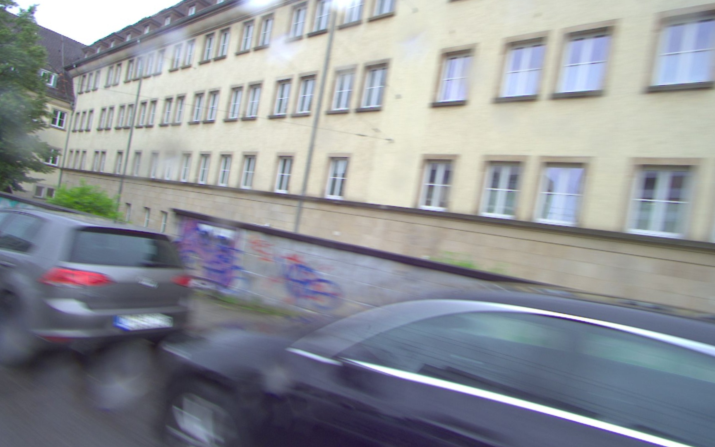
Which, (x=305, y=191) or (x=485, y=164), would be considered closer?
(x=485, y=164)

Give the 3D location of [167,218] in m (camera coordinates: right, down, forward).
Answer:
(-13.23, -0.30, 28.72)

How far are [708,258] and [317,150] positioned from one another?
14.5 metres

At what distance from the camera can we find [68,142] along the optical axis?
44.0 meters

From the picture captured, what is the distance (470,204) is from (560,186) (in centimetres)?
342

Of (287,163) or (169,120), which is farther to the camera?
(169,120)

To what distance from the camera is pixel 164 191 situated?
28365 millimetres

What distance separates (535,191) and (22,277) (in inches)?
483

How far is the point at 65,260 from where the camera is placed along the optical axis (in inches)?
149

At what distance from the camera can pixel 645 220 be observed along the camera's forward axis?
10778 millimetres

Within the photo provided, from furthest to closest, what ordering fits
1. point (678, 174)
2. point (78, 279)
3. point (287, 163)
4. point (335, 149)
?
point (287, 163) → point (335, 149) → point (678, 174) → point (78, 279)

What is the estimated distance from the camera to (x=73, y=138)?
43238mm

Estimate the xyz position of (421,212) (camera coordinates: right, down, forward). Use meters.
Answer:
(2.33, -0.37, 14.75)

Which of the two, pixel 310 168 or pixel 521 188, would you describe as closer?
pixel 521 188

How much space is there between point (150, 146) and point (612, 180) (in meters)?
30.1

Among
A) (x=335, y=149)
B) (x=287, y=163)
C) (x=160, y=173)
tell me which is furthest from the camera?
(x=160, y=173)

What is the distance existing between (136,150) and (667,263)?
34032 millimetres

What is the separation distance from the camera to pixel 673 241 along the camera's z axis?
9.93m

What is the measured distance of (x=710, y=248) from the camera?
9.48m

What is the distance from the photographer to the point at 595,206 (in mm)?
11392

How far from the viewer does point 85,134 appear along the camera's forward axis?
4090 centimetres

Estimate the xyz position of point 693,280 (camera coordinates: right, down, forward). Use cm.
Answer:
(818, 135, 976)

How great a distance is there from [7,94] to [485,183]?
75.6ft
